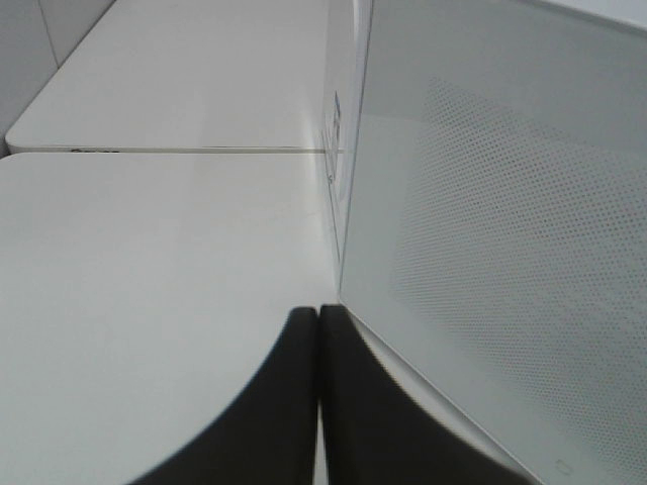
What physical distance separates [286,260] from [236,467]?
0.364m

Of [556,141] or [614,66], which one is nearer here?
[614,66]

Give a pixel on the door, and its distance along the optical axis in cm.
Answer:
(484, 253), 24.8 cm

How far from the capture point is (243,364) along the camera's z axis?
343 mm

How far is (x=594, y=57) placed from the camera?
0.176 m

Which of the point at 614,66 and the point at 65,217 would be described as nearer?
the point at 614,66

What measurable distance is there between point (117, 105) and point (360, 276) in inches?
17.05

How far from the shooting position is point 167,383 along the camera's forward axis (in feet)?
1.081

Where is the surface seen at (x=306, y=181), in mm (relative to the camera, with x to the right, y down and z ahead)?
(-15, -41, 516)

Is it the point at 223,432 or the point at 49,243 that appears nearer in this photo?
the point at 223,432

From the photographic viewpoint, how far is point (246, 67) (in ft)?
2.380

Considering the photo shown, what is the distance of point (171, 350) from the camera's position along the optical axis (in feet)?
1.148

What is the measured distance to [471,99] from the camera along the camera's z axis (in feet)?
0.725

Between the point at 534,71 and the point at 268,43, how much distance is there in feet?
2.176

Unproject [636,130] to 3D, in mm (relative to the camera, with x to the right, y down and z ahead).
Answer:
(109, -31, 175)

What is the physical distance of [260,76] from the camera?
0.703m

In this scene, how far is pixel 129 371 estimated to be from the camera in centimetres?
33.6

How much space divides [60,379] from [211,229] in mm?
170
